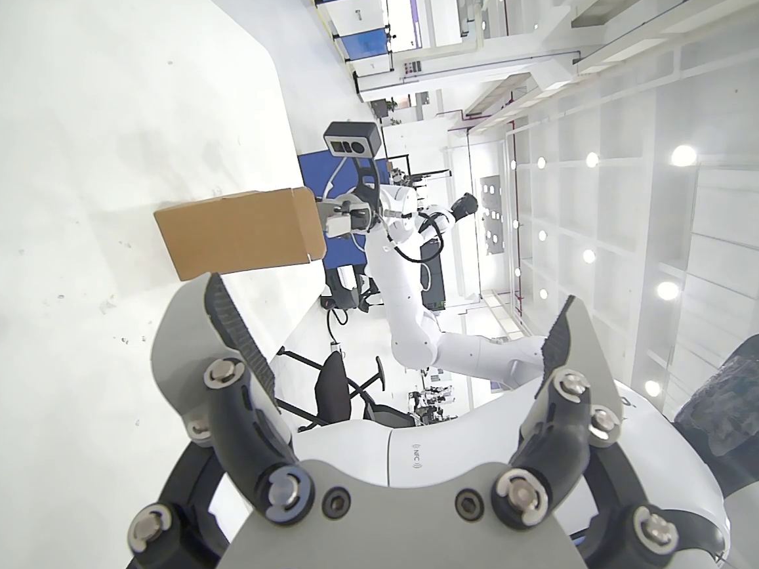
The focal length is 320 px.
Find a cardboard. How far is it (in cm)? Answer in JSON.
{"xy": [256, 230], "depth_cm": 34.0}
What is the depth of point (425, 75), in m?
5.53
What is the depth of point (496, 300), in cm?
705.4
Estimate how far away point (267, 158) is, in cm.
63.8
